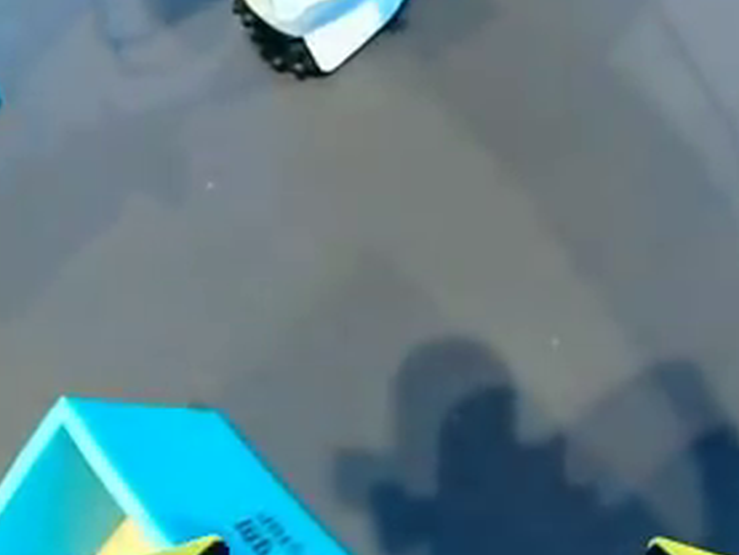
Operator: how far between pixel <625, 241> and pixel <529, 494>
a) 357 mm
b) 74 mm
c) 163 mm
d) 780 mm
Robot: c)
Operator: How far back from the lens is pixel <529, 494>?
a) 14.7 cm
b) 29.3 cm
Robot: b)
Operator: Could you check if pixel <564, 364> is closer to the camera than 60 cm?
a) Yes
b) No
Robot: a)
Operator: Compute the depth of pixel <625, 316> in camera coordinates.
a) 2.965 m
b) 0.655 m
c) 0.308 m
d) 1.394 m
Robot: c)
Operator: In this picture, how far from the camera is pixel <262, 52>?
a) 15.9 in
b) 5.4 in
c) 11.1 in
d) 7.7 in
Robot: a)
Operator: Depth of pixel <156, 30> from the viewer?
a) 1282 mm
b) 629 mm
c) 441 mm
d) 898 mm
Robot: c)
